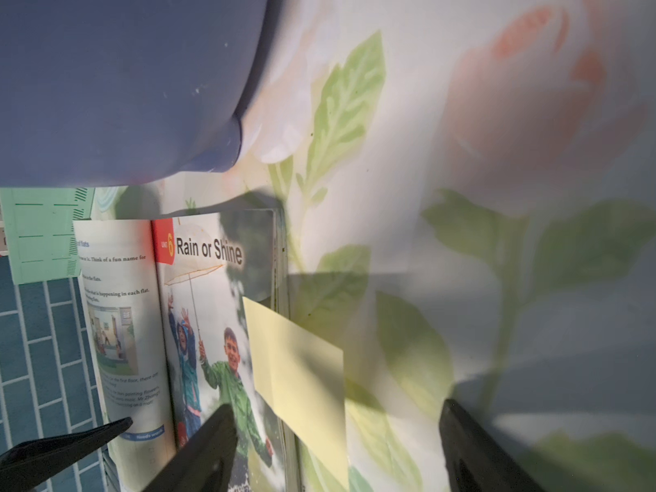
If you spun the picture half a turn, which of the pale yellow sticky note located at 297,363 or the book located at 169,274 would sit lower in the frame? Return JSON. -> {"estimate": "the book"}
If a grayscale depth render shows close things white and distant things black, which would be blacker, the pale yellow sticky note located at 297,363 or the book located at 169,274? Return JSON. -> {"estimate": "the book"}
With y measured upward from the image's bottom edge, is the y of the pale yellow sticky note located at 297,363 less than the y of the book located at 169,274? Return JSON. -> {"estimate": "yes"}
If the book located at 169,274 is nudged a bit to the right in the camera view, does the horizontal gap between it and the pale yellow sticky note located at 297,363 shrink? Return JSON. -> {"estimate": "yes"}
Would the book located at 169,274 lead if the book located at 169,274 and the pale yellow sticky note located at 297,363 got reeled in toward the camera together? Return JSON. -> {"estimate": "no"}
